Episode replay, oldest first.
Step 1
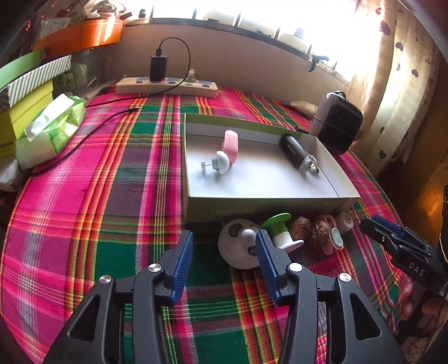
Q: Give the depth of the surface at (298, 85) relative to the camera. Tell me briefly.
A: Close to 51.6 cm.
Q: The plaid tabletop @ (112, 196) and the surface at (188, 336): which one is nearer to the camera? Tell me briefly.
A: That would be the surface at (188, 336).
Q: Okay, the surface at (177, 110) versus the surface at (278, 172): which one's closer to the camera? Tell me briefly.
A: The surface at (278, 172), by the look of it.
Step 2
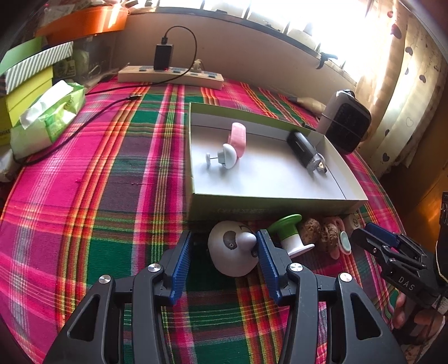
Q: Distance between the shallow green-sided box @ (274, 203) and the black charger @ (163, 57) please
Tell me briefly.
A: About 39.1 cm apart.
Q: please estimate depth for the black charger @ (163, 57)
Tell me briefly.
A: 28.8 cm, roughly.
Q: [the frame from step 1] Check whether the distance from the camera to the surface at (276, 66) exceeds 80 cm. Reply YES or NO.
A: NO
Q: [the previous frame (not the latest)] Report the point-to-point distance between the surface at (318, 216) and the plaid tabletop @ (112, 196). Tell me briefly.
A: They're about 22.3 cm apart.
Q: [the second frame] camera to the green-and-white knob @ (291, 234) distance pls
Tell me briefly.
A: It's 12.8 cm away.
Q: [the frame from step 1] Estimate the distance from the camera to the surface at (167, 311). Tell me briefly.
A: 9.8 cm.
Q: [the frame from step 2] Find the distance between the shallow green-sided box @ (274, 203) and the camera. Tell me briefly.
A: The depth is 13.4 cm.
